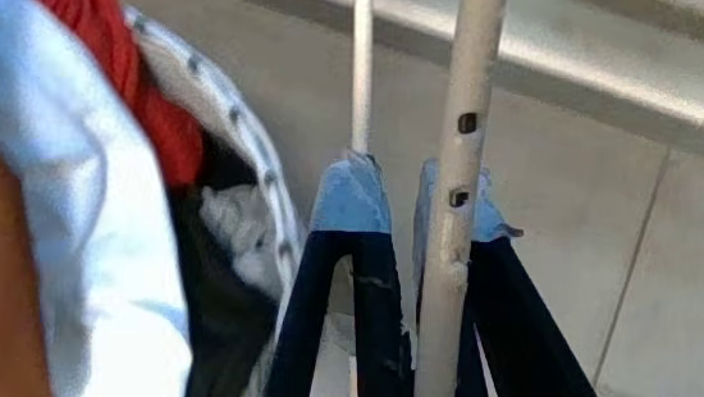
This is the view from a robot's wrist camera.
Is the basket at (261, 170) less than 7 inches from the camera?
Options: Yes | No
Answer: No
For this image, determine the depth of point (108, 263).
Options: 3.1 inches | 9.6 inches | 16.9 inches | 5.4 inches
Answer: 16.9 inches
Could you check if point (305, 85) is closer to the camera than 20 inches?
Options: No | Yes
Answer: No
What distance separates point (256, 14) from the basket at (261, 170)?
Options: 35.8 inches | 74.8 inches | 17.1 inches | 156.4 inches
Answer: 17.1 inches
I want to know how far point (172, 22) is from the camera.
Options: 32.8 inches | 15.6 inches
Answer: 32.8 inches
